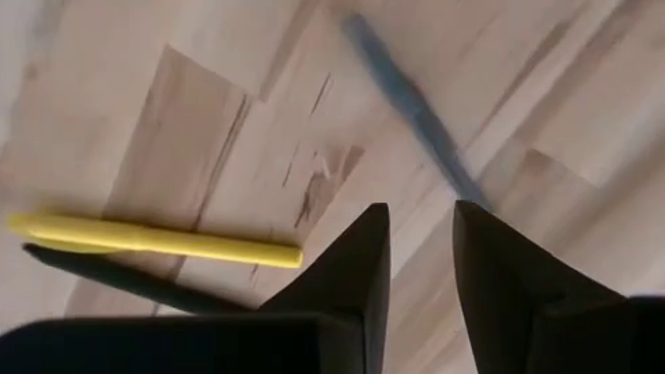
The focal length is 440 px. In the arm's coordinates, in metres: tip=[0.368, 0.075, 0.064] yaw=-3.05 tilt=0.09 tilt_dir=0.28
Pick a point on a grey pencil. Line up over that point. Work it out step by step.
Grey pencil: at (414, 120)
Spot straight below the gripper: (419, 126)
Gap right in the picture ≈ -0.003 m
Gap up in the picture ≈ 0.002 m
Picture right, in the arm's axes = (cos(yaw), sin(yaw)) = (cos(-3.05), sin(-3.05)) = (-0.996, -0.091)
Picture up, in the arm's axes = (-sin(yaw), cos(yaw)) = (0.091, -0.996)
Move = gap right × picture right + gap up × picture up = -0.003 × (-0.996, -0.091) + 0.002 × (0.091, -0.996) = (0.003, -0.002) m
Target = tip + move = (0.368, 0.075) + (0.003, -0.002) = (0.371, 0.073) m
Length of the move = √(0.003² + (-0.002)²) = 0.004 m
Lined up already (within 0.02 m)? 0.004 < 0.02, so yes
